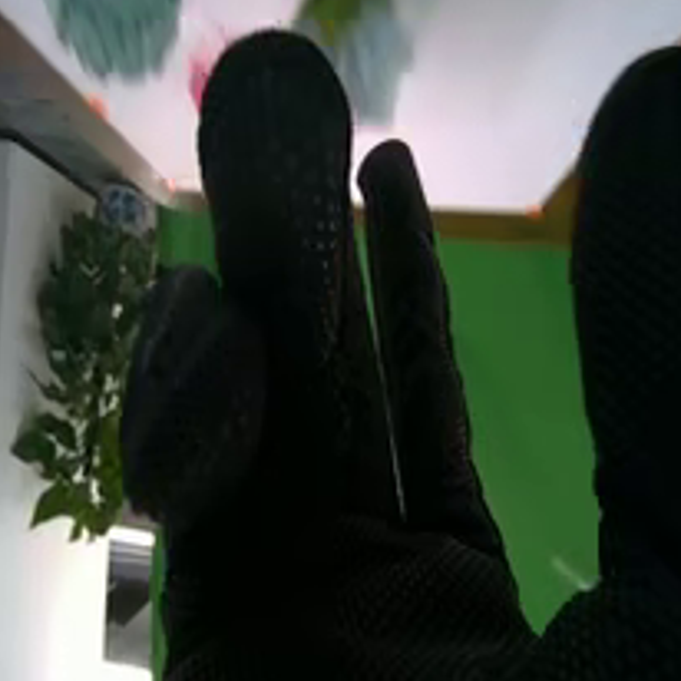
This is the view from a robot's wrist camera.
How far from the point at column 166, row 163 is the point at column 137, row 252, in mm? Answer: ~2772 millimetres
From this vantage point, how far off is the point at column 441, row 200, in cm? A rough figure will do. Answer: ~27 centimetres
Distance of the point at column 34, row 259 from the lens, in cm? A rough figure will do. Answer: ~238 centimetres
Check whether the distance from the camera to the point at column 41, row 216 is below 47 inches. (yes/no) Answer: No
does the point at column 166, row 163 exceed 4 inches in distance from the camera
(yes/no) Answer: Yes
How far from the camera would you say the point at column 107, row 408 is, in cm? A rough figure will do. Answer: ~258 centimetres
